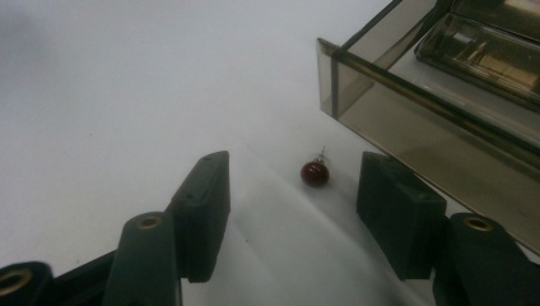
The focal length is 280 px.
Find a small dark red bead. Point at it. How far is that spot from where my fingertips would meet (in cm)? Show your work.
Where the fingertips would meet: at (291, 169), depth: about 11.2 cm
Small dark red bead: at (315, 172), depth: about 10.9 cm
Ahead = object depth - fingertip depth = 10.9 - 11.2 = -0.3 cm
Right of the fingertips: about 0.9 cm
Down from the fingertips: about 0.1 cm
Distance = sqrt(ahead^2 + right^2 + down^2) = sqrt((-0.3)^2 + 0.9^2 + 0.1^2) = 1.0 cm
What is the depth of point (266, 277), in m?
0.10
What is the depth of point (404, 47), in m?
0.10
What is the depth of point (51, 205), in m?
0.13
